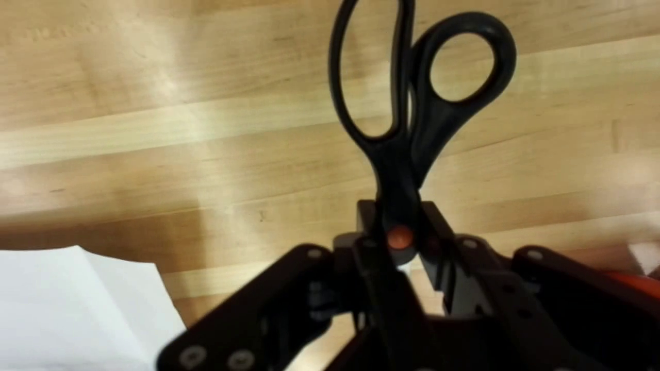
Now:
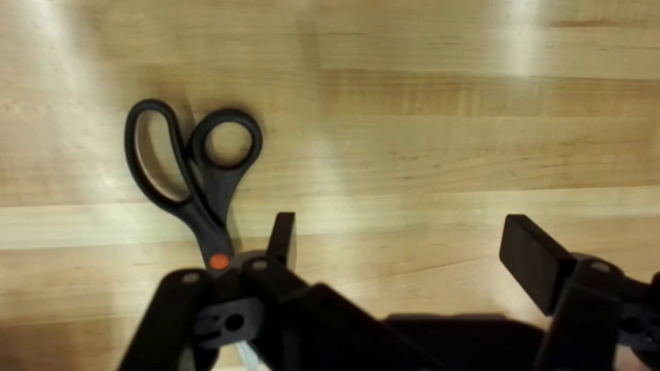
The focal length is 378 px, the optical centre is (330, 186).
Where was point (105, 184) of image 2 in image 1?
[169, 87]
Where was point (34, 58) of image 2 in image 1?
out of view
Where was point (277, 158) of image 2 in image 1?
[309, 43]
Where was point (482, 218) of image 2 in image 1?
[534, 84]
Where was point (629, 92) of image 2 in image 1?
out of view
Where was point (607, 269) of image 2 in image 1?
on the gripper
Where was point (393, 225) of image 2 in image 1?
hidden
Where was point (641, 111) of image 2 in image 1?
out of view
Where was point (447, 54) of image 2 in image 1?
out of view
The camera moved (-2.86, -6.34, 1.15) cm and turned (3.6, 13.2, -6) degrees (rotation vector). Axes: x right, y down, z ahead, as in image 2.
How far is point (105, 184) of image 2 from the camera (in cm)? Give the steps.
In image 1: (169, 87)
Lens distortion: small
With the camera's turn undone = (169, 87) rotated by (-3.6, -13.2, 6) degrees = (69, 78)
Parallax in y = 78 − 184 = -106 px
Pixels from centre = 78 − 186 = -108 px
Depth = (focal length × move down − pixels from centre × move ahead) ÷ parallax = (378 × (-6.34) − (-108) × 1.15) ÷ (-106) = (-2396.52 − (-124.2)) ÷ (-106) = -2272.32 ÷ (-106) = 21.4 cm
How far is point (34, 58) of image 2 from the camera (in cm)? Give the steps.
In image 1: out of view, so can't triangulate
Estimated depth ≈ 18.8 cm
